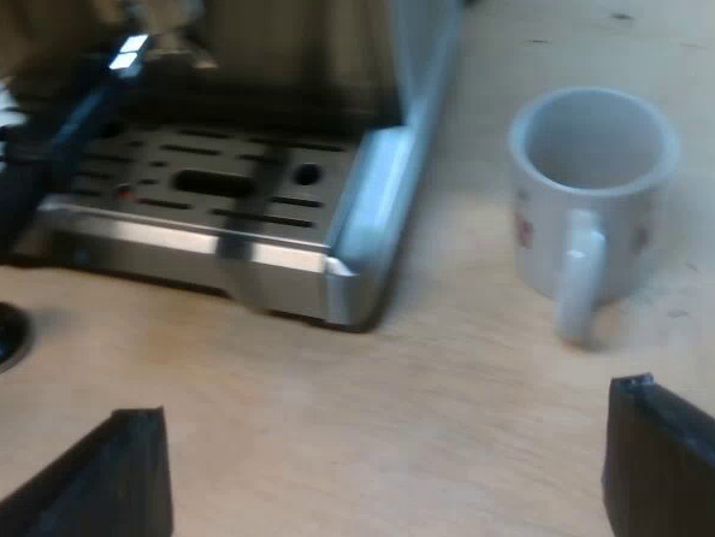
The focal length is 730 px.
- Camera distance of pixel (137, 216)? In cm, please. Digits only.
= 44.8
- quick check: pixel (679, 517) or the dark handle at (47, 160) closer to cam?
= pixel (679, 517)
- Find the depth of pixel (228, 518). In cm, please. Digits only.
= 38.1
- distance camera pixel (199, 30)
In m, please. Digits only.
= 0.408
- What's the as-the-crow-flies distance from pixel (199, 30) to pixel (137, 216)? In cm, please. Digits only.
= 11.5
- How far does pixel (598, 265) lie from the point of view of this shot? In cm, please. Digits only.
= 36.6
